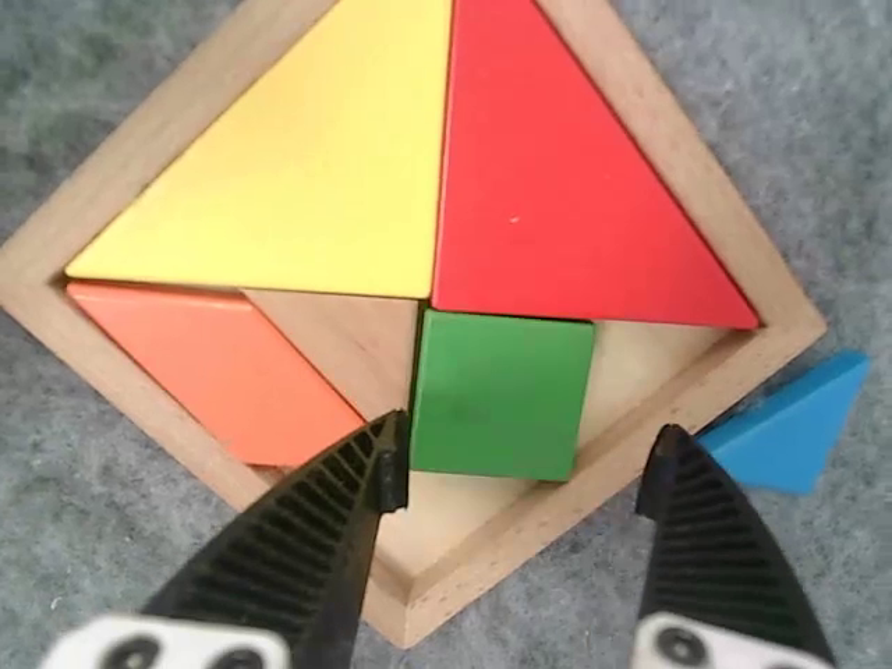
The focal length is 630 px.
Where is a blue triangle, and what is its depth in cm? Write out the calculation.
Pixel: (788, 425)
Endpoints: (778, 390), (824, 466)
Span in the image = √((824 - 778)² + (466 - 390)²) = 89 px
True span ≈ 2.0 cm
Distance = focal length × true span / span in the image = 630 × 2.0 / 89 = 14.2 cm
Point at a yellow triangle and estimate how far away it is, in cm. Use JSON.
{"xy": [308, 167], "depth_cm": 11.7}
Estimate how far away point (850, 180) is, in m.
0.136
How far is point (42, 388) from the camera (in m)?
0.138
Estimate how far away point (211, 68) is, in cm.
11.2
